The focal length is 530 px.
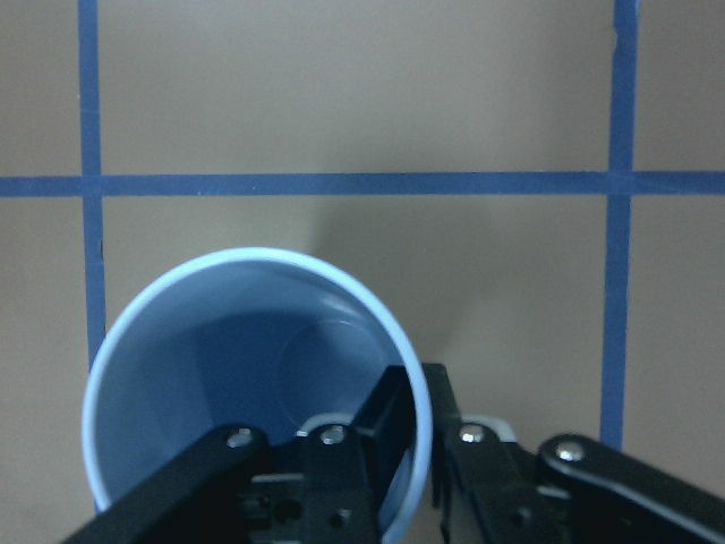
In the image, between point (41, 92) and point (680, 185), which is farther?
point (41, 92)

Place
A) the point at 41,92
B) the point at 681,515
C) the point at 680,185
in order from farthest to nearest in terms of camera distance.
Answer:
the point at 41,92, the point at 680,185, the point at 681,515

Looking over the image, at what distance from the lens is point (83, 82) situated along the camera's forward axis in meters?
0.24

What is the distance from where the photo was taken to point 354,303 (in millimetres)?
182

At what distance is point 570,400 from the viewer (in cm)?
23.3

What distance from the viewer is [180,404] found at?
16.7 cm

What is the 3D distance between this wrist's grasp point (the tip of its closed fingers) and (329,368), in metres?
0.07

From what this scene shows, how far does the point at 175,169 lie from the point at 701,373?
0.25 metres

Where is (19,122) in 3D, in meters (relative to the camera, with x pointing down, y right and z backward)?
(-0.070, -0.167, -0.250)

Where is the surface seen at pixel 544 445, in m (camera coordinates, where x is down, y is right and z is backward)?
(0.037, 0.036, -0.111)

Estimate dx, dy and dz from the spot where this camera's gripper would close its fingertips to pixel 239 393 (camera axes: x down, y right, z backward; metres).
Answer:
(0.008, -0.061, -0.039)

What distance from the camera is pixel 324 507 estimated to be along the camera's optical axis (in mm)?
84

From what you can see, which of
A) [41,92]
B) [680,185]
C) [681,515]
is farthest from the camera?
[41,92]

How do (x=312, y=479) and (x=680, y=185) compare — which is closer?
(x=312, y=479)

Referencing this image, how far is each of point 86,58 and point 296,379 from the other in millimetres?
175

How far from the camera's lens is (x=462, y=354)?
0.24 metres

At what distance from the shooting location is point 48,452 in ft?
0.86

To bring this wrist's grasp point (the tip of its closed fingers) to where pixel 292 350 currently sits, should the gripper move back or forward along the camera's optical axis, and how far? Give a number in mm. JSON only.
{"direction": "forward", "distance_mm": 62}

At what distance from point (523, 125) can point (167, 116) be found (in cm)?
15.9

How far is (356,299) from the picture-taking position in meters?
0.16

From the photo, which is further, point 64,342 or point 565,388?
point 64,342

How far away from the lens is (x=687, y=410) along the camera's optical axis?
0.23 m

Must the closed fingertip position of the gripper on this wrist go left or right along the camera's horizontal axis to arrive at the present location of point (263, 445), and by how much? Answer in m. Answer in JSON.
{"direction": "left", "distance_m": 0.033}

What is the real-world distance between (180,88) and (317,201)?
8.1 cm

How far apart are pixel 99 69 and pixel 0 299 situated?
0.12 m

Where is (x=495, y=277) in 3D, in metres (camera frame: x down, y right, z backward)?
(0.003, 0.054, -0.232)

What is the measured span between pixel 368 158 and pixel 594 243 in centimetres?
10.4
